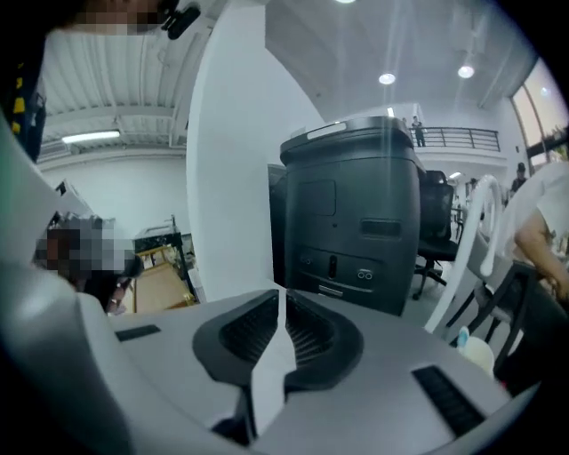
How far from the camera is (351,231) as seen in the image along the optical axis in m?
0.405

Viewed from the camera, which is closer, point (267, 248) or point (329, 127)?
point (329, 127)

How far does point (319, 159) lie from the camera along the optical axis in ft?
1.437

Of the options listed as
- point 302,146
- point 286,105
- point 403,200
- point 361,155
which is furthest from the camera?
point 286,105

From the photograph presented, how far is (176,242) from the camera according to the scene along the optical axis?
121.7 centimetres

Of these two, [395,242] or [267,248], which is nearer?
[395,242]

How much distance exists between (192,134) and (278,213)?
24.27 inches

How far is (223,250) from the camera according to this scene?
36.8 centimetres

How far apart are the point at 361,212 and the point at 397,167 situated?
17.3 cm

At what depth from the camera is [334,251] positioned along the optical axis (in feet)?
1.481

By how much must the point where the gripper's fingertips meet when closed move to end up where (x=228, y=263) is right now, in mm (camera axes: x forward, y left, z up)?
(276, 162, -60)

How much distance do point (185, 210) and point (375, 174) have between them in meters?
4.205

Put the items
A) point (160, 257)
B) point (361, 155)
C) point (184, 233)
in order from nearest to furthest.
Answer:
point (361, 155) < point (160, 257) < point (184, 233)

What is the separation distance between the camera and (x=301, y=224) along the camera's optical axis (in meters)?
0.532

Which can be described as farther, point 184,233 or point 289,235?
point 184,233

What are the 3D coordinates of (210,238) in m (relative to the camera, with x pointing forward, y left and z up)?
(0.337, 0.202, -0.033)

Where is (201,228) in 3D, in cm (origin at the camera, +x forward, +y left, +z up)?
(31.8, 21.8, -0.6)

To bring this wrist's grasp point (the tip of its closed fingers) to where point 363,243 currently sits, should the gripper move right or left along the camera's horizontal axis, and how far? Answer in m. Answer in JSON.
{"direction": "right", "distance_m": 0.253}

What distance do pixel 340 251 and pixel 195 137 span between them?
0.562 m

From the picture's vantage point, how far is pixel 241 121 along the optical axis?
356 millimetres

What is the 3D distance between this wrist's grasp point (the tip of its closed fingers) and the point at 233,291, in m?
0.367

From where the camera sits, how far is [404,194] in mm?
301

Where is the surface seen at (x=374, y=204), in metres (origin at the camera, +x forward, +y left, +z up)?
(0.351, -0.265, 0.064)

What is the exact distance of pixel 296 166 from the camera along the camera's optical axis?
0.512 meters

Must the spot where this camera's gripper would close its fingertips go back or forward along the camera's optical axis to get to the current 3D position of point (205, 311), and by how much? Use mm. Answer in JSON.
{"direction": "back", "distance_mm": 38}

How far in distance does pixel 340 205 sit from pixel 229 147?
15.19 inches

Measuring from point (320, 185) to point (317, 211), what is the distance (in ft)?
0.312
